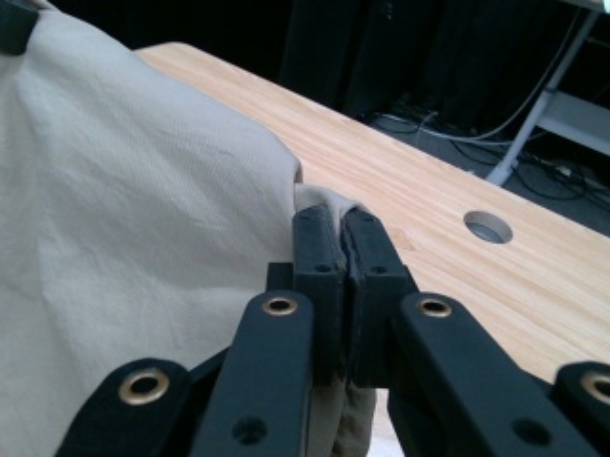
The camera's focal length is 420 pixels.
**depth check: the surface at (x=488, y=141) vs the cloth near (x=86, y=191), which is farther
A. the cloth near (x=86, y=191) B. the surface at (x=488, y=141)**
B

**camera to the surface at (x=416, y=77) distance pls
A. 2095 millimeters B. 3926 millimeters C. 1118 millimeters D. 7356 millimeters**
A

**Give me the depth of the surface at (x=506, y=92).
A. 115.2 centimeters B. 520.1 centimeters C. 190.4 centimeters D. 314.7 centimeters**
C

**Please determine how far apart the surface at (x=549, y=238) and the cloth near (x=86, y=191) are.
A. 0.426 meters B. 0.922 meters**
A

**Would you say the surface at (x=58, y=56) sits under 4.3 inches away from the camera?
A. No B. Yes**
A

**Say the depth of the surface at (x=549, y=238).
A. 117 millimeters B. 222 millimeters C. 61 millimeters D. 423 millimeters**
D

